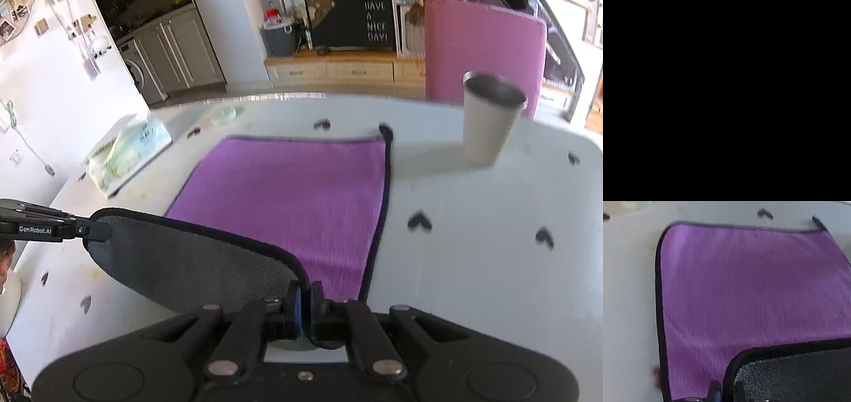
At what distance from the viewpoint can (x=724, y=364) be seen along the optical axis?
10.07 inches

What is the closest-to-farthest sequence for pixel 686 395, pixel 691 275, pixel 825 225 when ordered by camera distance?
pixel 686 395, pixel 691 275, pixel 825 225

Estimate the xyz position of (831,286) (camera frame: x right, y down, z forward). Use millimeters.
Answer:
(143, -22, 356)

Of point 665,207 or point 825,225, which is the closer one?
point 665,207

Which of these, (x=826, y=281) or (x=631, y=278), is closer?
(x=631, y=278)

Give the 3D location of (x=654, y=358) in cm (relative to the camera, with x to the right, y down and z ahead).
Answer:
(-6.9, 5.3, 24.7)

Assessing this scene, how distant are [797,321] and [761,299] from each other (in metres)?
0.05

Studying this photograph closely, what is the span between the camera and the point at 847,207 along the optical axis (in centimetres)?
52.6

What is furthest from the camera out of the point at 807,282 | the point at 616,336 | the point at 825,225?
the point at 825,225

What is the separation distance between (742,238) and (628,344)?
0.21 meters

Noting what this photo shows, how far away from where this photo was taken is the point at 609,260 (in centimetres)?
30.3

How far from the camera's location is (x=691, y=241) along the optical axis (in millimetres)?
341

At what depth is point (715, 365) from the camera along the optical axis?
0.829 ft

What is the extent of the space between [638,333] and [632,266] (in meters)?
0.09

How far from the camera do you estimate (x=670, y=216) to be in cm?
37.3

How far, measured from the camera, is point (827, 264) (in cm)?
38.1

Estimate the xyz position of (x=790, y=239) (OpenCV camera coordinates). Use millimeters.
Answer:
(95, -94, 394)

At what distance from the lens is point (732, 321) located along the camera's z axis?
286 mm

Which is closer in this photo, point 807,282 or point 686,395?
point 686,395

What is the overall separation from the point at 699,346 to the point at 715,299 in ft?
0.20

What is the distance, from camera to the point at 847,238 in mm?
449

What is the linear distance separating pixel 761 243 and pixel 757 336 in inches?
5.90

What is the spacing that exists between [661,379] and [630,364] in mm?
33
